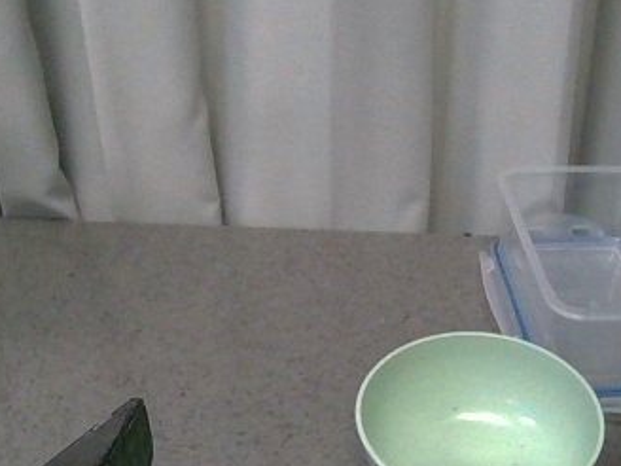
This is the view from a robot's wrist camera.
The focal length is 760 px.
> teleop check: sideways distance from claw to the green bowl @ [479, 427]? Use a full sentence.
The lateral move that lines the hand up with the green bowl @ [479, 427] is 2.0 inches right.
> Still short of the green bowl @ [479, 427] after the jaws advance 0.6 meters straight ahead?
No
